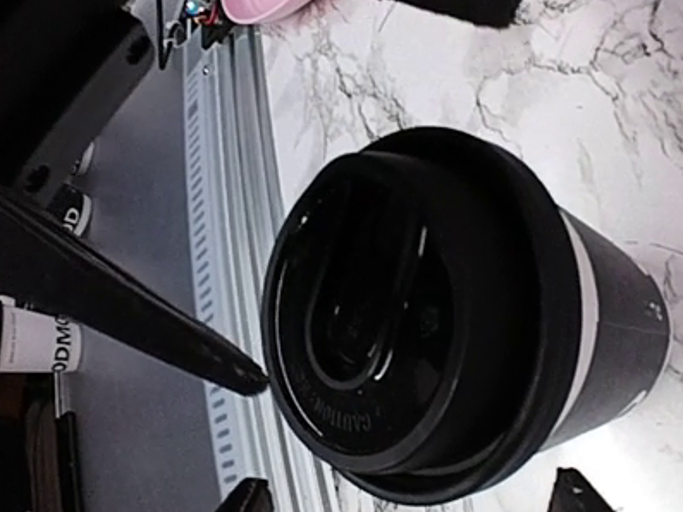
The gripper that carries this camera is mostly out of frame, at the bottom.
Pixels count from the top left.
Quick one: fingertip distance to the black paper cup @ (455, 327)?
0.033 m

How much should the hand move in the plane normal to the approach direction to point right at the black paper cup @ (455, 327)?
0.008 m right, then 0.023 m up

